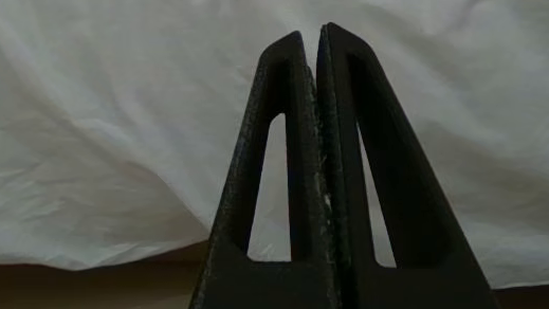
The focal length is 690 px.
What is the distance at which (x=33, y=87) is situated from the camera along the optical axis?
1.923ft

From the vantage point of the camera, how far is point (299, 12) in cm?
54.8

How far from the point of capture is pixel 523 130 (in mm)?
571

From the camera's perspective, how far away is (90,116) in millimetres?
585

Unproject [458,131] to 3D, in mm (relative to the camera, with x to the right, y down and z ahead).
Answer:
(150, -20, 571)

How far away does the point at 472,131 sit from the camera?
571 mm

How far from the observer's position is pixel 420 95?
1.832 ft

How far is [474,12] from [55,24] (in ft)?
1.127

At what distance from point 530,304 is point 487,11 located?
0.477 meters

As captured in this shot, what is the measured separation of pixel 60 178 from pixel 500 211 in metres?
0.411

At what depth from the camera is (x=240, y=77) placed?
0.568 m

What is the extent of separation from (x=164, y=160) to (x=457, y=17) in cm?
26.9

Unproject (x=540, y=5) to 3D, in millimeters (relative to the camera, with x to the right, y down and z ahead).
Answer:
(206, -116, 533)

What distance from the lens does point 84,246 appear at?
73.0 cm

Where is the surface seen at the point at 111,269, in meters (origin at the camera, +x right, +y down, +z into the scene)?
(-0.224, 0.155, 0.964)

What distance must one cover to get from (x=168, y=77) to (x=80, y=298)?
47.4 centimetres

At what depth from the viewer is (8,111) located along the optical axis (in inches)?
24.91
